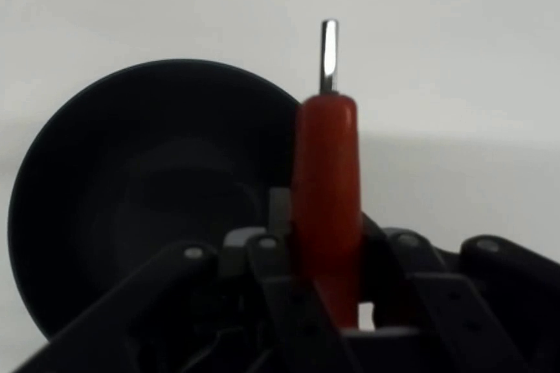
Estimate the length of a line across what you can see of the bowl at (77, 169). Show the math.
Physical span ~ 18.5 cm
Edges: (9, 243), (290, 96)
Span in the image = sqrt((290 - 9)**2 + (243 - 96)**2) = 317 px
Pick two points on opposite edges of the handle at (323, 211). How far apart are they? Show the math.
Physical span ~ 2.0 cm
Edges: (290, 213), (360, 209)
Span in the image = sqrt((360 - 290)**2 + (213 - 209)**2) = 70 px
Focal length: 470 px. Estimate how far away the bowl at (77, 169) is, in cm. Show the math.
Distance from the camera = focal length * physical span / span in the image = 470 * 18.5 / 317 = 27.4 cm
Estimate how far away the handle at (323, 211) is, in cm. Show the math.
Distance from the camera = focal length * physical span / span in the image = 470 * 2.0 / 70 = 13.4 cm
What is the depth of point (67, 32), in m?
0.376
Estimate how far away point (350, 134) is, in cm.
14.0
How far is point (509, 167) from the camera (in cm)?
35.3
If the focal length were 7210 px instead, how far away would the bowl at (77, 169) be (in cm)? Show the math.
Distance from the camera = focal length * physical span / span in the image = 7210 * 18.5 / 317 = 420.8 cm
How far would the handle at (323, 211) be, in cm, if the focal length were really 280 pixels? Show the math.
Distance from the camera = focal length * physical span / span in the image = 280 * 2.0 / 70 = 8.0 cm
